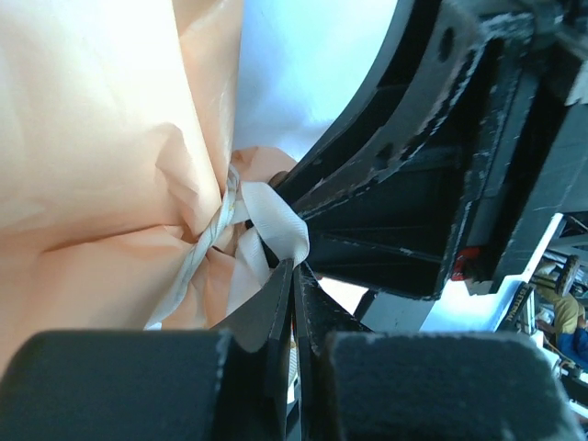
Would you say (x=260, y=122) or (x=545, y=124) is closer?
(x=545, y=124)

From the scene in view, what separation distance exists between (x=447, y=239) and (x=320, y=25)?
140mm

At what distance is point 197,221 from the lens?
134mm

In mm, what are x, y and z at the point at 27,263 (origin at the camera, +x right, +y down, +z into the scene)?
(-83, 11, 110)

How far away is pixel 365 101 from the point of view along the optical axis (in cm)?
12.9

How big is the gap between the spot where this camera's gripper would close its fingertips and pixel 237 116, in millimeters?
82

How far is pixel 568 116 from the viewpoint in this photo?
86 millimetres

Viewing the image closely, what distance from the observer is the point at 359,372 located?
3.1cm

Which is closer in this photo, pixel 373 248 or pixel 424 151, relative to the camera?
pixel 424 151

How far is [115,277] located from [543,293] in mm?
3294

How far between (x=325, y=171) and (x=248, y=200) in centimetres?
3.3

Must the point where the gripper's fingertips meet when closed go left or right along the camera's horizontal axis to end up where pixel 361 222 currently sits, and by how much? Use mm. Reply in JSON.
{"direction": "right", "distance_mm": 27}

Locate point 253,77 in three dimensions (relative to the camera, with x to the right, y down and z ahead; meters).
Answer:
(-0.021, -0.073, 0.178)

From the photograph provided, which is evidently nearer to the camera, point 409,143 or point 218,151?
point 409,143

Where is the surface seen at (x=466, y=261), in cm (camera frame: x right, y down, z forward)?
(6.5, 1.3, 13.6)

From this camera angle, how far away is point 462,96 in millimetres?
98

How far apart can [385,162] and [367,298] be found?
0.242 meters

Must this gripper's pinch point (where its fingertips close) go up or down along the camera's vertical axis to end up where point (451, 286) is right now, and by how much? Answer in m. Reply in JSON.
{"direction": "down", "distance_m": 0.062}

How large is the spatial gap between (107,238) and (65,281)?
19mm

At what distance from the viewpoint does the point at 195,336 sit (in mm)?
33

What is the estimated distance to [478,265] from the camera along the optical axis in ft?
0.435

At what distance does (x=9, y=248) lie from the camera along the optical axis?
0.350 ft

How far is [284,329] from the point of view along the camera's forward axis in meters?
0.083

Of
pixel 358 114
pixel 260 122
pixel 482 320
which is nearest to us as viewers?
pixel 358 114

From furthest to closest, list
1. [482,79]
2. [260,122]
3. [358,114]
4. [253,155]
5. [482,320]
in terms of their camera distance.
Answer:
[482,320] > [260,122] > [253,155] > [358,114] > [482,79]

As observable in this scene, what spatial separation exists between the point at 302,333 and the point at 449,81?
0.227ft

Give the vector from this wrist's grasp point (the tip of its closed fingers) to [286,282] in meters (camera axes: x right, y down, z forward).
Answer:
(-0.002, 0.001, -0.033)
